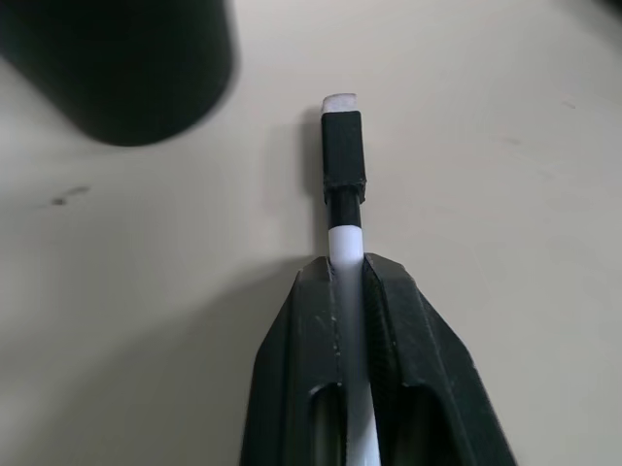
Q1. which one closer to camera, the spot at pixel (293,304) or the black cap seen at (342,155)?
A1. Pretty sure it's the spot at pixel (293,304).

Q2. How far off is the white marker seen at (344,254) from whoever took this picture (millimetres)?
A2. It's about 97mm away.

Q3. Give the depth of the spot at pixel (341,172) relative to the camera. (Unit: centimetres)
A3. Looks like 10.4cm.

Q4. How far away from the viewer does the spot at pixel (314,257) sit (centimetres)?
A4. Somewhere near 10.2cm.

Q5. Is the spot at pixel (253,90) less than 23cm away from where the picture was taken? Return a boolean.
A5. true

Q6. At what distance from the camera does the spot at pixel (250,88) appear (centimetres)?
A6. 12.5cm.

